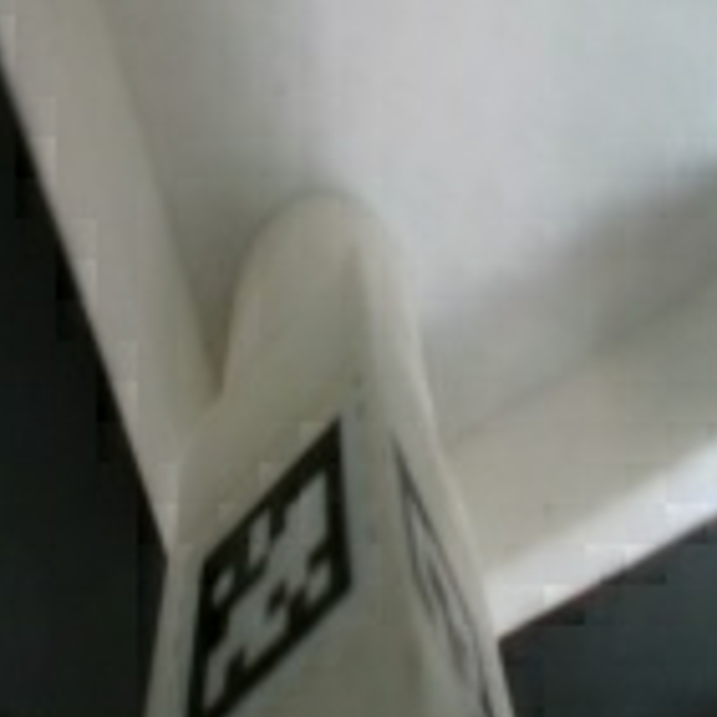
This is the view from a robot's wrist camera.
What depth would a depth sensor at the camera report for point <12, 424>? About 14.6 centimeters.
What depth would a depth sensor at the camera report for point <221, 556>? About 9.3 centimeters.
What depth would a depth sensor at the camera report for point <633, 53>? About 13.8 centimeters.
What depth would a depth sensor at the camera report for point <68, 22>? About 11.7 centimeters.
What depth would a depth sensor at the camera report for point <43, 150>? About 10.5 centimeters.
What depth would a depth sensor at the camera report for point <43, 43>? About 10.9 centimeters.
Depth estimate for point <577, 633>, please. About 16.7 centimeters.
